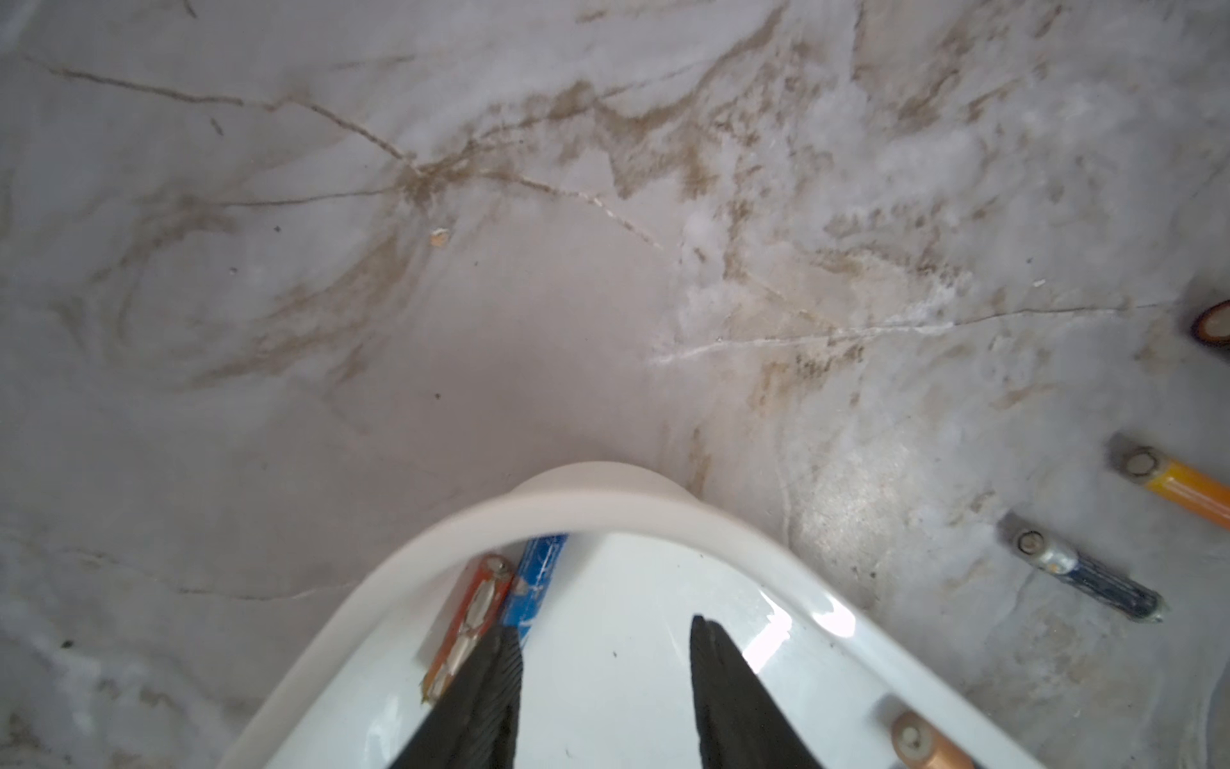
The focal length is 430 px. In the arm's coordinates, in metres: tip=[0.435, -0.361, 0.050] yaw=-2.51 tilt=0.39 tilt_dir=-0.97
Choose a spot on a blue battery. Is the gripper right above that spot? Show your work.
Blue battery: at (532, 583)
Going straight down, the gripper lands at: (606, 572)
Error right in the picture ≈ -0.021 m
Error up in the picture ≈ 0.000 m
Picture right, in the arm's axes = (cos(yaw), sin(yaw)) = (cos(-2.51), sin(-2.51)) = (-0.807, -0.590)
Picture up, in the arm's axes = (-sin(yaw), cos(yaw)) = (0.590, -0.807)
Move = error right * picture right + error up * picture up = -0.021 * (-0.807, -0.590) + 0.000 * (0.590, -0.807) = (0.017, 0.012) m
Goal = tip + move = (0.435, -0.361) + (0.017, 0.012) = (0.452, -0.349) m
Distance to move = sqrt(0.017^2 + 0.012^2) = 0.021 m
Lined up (within 0.02 m)? 0.021 >= 0.02, so no
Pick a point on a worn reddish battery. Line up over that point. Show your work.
Worn reddish battery: at (476, 615)
Going straight down, the gripper lands at: (606, 572)
Error right in the picture ≈ -0.039 m
Error up in the picture ≈ -0.012 m
Picture right, in the arm's axes = (cos(yaw), sin(yaw)) = (cos(-2.51), sin(-2.51)) = (-0.807, -0.590)
Picture up, in the arm's axes = (-sin(yaw), cos(yaw)) = (0.590, -0.807)
Move = error right * picture right + error up * picture up = -0.039 * (-0.807, -0.590) + (-0.012) * (0.590, -0.807) = (0.024, 0.033) m
Goal = tip + move = (0.435, -0.361) + (0.024, 0.033) = (0.459, -0.328) m
Distance to move = sqrt(0.024^2 + 0.033^2) = 0.041 m
Lined up to begin with (within 0.02 m)? 0.041 >= 0.02, so no
